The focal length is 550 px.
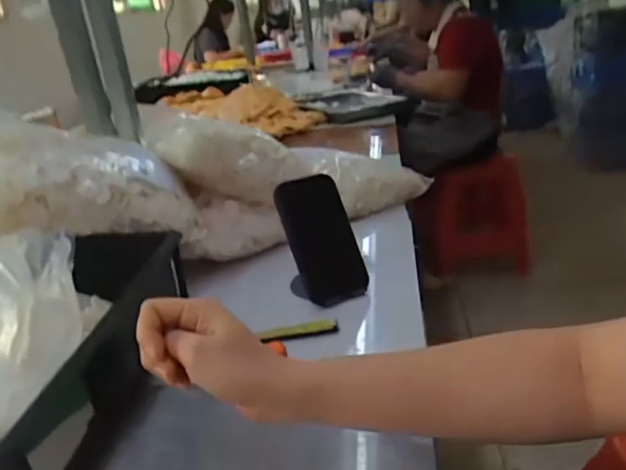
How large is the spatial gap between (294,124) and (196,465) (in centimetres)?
144.5

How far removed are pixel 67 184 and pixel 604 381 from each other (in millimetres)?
560

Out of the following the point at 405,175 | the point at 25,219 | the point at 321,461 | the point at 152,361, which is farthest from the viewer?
the point at 405,175

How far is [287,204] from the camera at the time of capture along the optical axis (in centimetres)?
66.4

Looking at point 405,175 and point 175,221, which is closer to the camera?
point 175,221

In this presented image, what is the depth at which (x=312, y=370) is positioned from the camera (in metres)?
0.386

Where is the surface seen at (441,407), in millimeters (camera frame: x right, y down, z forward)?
(92, 123, 388)

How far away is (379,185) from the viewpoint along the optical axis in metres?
0.909

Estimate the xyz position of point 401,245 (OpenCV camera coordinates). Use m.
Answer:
(0.144, 0.017, 0.880)

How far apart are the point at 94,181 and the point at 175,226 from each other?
0.344 feet

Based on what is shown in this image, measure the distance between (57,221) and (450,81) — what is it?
1.647 meters

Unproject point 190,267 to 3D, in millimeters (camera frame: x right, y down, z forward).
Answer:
(-161, 44, 744)

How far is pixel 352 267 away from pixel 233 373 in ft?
1.021

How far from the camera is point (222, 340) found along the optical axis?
14.92 inches

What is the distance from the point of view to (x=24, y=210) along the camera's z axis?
0.602 metres

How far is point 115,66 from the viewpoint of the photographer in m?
0.898

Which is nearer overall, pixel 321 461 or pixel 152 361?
pixel 152 361

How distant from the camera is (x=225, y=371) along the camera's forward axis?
0.372m

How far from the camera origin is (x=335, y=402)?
0.386m

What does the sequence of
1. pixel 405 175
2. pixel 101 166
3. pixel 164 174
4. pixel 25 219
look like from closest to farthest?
pixel 25 219, pixel 101 166, pixel 164 174, pixel 405 175

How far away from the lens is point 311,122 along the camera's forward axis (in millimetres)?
1836

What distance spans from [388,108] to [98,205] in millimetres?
1422
